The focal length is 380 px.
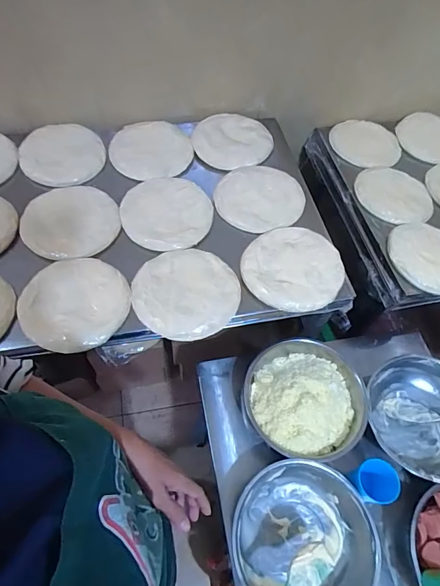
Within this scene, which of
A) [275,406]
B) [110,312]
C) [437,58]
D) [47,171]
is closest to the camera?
[110,312]

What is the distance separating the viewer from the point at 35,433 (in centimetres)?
27.9

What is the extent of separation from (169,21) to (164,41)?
0.080m

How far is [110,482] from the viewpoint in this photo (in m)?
0.346

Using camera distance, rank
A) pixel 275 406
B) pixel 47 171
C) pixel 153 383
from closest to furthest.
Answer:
pixel 275 406, pixel 47 171, pixel 153 383

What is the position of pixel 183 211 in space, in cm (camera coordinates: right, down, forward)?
(-8.4, -19.1, 88.8)

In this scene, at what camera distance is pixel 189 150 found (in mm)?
1004

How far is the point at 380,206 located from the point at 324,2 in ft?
1.654

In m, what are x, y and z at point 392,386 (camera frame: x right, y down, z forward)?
(0.423, 0.230, 0.932)

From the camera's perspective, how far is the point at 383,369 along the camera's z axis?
2.969ft

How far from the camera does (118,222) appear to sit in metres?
0.871

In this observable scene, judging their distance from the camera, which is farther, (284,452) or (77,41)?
(77,41)

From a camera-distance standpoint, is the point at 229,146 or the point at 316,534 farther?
the point at 229,146

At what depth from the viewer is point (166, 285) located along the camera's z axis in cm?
77.2

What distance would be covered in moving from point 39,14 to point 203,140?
17.28 inches

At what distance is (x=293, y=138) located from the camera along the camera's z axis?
4.697 feet

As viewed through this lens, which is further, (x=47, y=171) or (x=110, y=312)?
(x=47, y=171)

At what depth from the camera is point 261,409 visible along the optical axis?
0.836 m

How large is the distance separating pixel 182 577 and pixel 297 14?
5.299ft

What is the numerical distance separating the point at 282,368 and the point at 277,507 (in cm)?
29.2

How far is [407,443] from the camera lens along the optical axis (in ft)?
2.850

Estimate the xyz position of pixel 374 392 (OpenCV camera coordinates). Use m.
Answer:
(0.376, 0.242, 0.924)

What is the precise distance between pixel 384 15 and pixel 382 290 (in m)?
0.725
